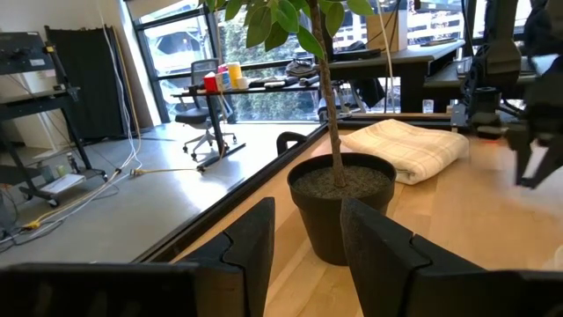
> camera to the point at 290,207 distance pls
460 millimetres
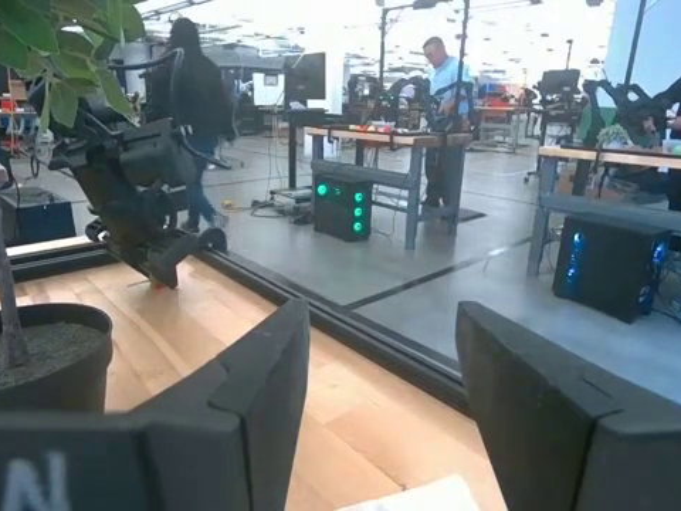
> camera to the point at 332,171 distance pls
3330 millimetres
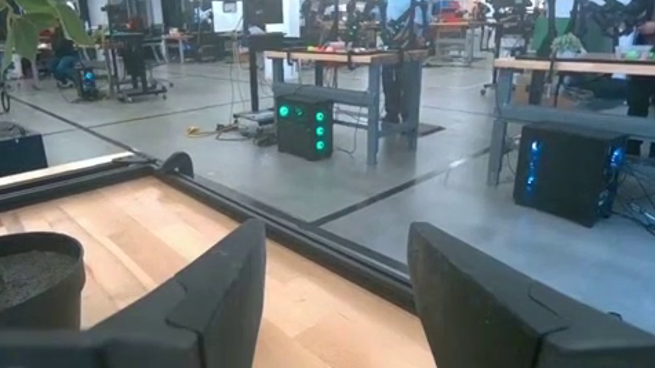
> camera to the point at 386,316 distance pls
425 millimetres
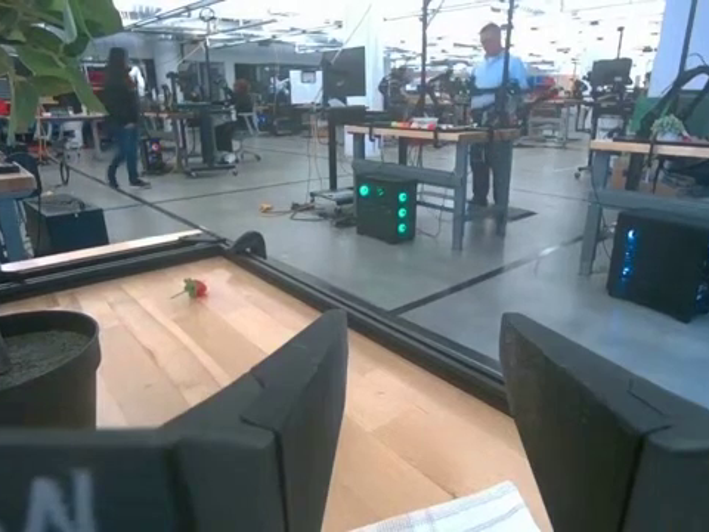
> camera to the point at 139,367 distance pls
505 millimetres
